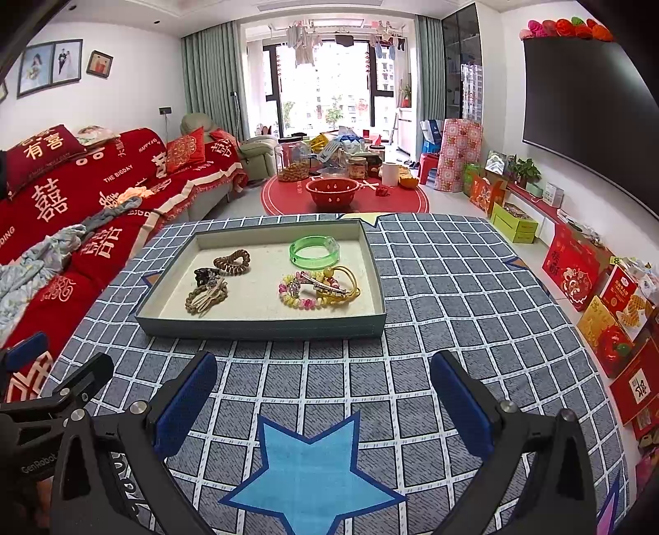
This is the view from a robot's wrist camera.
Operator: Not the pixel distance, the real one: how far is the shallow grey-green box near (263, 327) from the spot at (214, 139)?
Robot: Around 2.688 m, point to point.
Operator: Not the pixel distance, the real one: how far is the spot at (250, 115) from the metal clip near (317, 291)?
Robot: Around 3.637 m, point to point.
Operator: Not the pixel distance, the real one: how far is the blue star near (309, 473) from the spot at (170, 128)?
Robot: Around 3.290 m, point to point.
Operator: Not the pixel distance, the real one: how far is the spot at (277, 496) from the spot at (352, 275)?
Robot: Around 0.248 m, point to point.
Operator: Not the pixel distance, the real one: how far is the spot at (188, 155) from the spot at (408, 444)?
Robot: Around 2.300 m, point to point.
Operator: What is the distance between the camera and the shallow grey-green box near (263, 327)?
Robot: Its depth is about 0.239 m.
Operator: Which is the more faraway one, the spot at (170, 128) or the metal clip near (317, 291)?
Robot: The spot at (170, 128).
